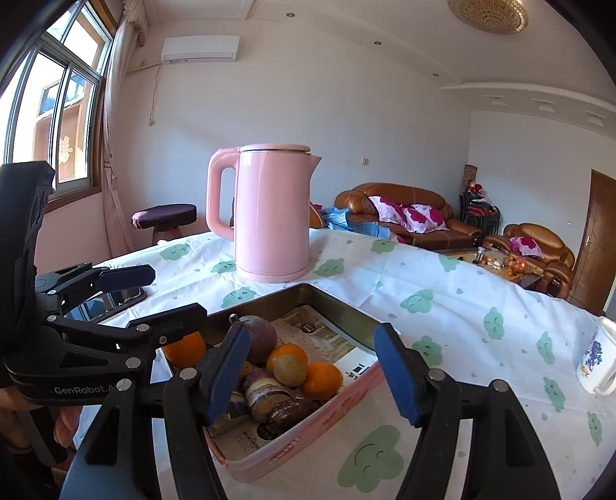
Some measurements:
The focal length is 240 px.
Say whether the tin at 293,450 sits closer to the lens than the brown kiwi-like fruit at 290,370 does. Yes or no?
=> Yes
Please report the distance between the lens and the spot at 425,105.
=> 8.9 feet
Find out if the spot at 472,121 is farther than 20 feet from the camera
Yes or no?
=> No
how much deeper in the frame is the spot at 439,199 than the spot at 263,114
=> 3.5 feet
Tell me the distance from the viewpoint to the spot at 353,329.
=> 0.9 feet
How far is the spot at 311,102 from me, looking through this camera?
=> 7.2 feet
